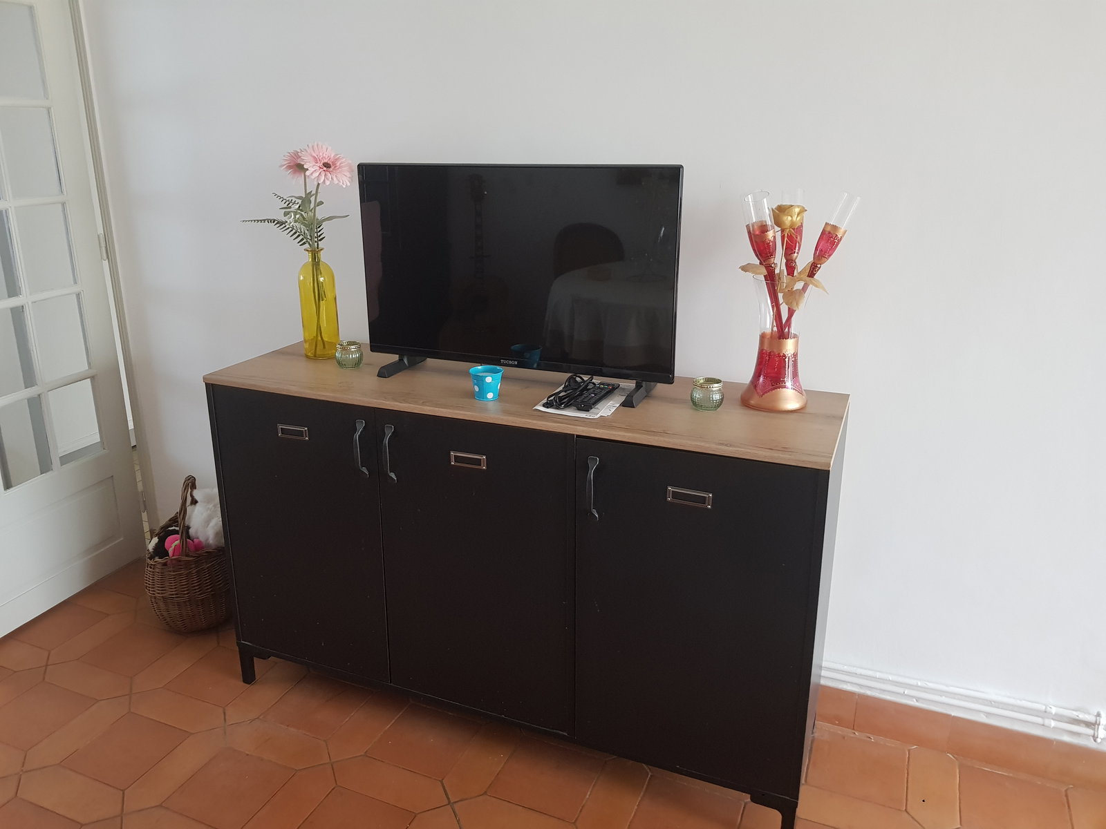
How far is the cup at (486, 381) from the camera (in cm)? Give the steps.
Edges: (486, 365), (486, 401)
True size ~ 7.7 cm
Apparent size = 401 - 365 = 36 px
Focal length ~ 830 px
Distance from the camera = focal length * true size / apparent size = 830 * 7.7 / 36 = 177.5 cm
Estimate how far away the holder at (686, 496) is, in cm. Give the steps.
Edges: (665, 494), (712, 501)
True size ~ 8.5 cm
Apparent size = sqrt((712 - 665)**2 + (501 - 494)**2) = 48 px
Distance from the camera = focal length * true size / apparent size = 830 * 8.5 / 48 = 147.0 cm
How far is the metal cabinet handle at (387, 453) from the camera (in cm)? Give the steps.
Edges: (387, 424), (389, 481)
True size ~ 11.8 cm
Apparent size = sqrt((389 - 387)**2 + (481 - 424)**2) = 57 px
Distance from the camera = focal length * true size / apparent size = 830 * 11.8 / 57 = 171.8 cm
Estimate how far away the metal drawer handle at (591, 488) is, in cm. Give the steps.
Edges: (592, 455), (592, 517)
True size ~ 11.6 cm
Apparent size = 517 - 455 = 62 px
Distance from the camera = focal length * true size / apparent size = 830 * 11.6 / 62 = 155.3 cm
